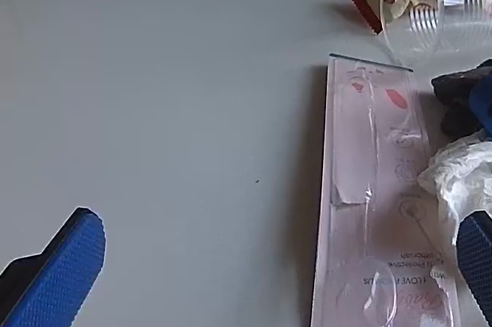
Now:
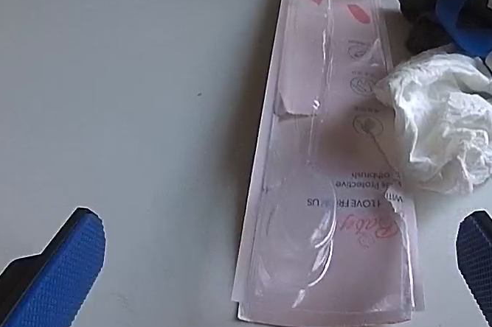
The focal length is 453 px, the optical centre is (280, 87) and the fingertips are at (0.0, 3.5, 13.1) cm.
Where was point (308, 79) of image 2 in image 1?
[359, 168]
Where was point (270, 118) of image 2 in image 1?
[328, 207]
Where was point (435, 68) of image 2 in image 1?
[472, 161]
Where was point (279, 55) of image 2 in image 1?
[331, 146]
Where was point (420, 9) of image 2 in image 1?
[453, 94]
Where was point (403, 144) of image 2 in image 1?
[446, 231]
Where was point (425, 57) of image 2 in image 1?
[461, 147]
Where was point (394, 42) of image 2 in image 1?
[430, 125]
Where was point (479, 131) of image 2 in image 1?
out of view
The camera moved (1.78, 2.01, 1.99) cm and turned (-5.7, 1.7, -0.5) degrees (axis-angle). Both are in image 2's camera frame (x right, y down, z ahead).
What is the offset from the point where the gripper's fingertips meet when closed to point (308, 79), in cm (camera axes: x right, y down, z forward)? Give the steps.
Same point in image 1: (359, 168)
Lens distortion: small
Corrected for the turn = (359, 168) rotated by (5.7, -1.7, 0.5) degrees = (344, 123)
Shift in y = 123 - 79 = 44 px
Pixels from centre = 123 - 87 = 36 px
Depth = (focal length * move down - pixels from centre * move ahead) / shift = (453 * 2.01 - 36 * 1.99) / 44 = (910.53 - 71.64) / 44 = 838.89 / 44 = 19.1 cm
Right of the camera = (x - centre x) * depth / focal length = (308 - 280) * 19.1 / 453 = 1.2 cm
Down from the camera = (y - centre y) * depth / focal length = (79 - 87) * 19.1 / 453 = -0.3 cm
Offset = (right, down, depth) - fingertips = (1.2, -0.3, 19.1) - (0.0, 3.5, 13.1) = (1.2, -3.8, 6.0) cm
Between the fingers? no
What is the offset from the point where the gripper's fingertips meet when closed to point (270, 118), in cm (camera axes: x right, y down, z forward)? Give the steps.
Same point in image 1: (328, 207)
Lens distortion: small
Corrected for the turn = (328, 207) rotated by (5.7, -1.7, 0.5) degrees = (313, 160)
Shift in x = 313 - 270 = 43 px
Pixels from centre = 313 - 280 = 33 px
Depth = (focal length * move right - pixels from centre * move ahead) / shift = (453 * 1.78 - 33 * 1.99) / 43 = (806.34 - 65.67) / 43 = 740.67 / 43 = 17.2 cm
Right of the camera = (x - centre x) * depth / focal length = (270 - 280) * 17.2 / 453 = -0.4 cm
Down from the camera = (y - centre y) * depth / focal length = (118 - 87) * 17.2 / 453 = 1.2 cm
Offset = (right, down, depth) - fingertips = (-0.4, 1.2, 17.2) - (0.0, 3.5, 13.1) = (-0.4, -2.3, 4.1) cm
Between the fingers? no
